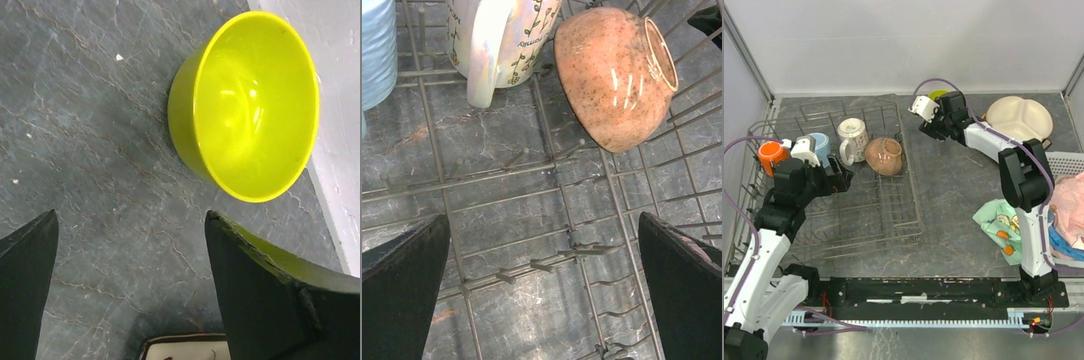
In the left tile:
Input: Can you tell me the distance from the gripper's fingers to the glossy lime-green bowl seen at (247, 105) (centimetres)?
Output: 14.8 cm
